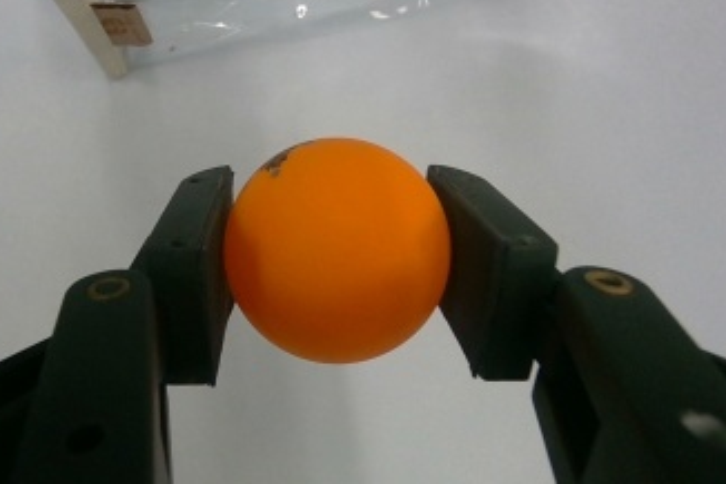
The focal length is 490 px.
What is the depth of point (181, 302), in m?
0.077
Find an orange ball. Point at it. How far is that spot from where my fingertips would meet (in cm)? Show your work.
Where the fingertips would meet: at (333, 244), depth ~ 11.2 cm
Orange ball: at (337, 237), depth ~ 8.4 cm
Forward = object depth - fingertip depth = 8.4 - 11.2 = -2.8 cm
Right of the fingertips ~ -0.2 cm
Down from the fingertips ~ -0.3 cm
Distance = sqrt(forward**2 + right**2 + down**2) = sqrt((-2.8)**2 + (-0.2)**2 + (-0.3)**2) = 2.8 cm
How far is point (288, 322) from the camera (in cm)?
8.7
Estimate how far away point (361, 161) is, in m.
0.092
